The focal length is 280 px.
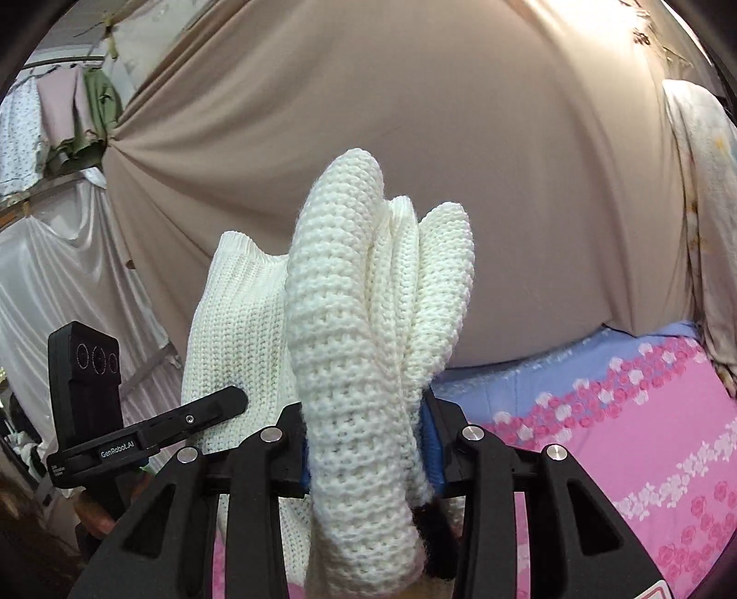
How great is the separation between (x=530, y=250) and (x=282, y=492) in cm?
54.6

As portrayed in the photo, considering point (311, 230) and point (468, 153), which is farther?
point (468, 153)

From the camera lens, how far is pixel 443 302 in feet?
0.362

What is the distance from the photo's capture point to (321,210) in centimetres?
9.2

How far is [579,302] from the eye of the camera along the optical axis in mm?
491

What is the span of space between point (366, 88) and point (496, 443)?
524 mm

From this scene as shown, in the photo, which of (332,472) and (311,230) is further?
(311,230)

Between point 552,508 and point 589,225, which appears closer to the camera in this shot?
point 552,508

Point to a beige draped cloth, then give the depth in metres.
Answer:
(415, 115), 0.396 metres

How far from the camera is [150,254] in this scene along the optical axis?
2.185 ft

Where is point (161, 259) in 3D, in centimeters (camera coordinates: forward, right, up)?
(68.4, -62.6, 15.2)

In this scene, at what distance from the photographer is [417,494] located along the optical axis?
8.0cm

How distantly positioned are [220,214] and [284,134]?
26.1cm

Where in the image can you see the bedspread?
(645, 438)

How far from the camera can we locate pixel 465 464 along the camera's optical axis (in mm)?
69

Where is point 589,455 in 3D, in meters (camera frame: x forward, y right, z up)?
(0.339, 0.382, -0.254)

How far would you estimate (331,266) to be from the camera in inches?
3.34

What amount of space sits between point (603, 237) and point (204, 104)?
87.9 centimetres

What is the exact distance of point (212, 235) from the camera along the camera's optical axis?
0.617m
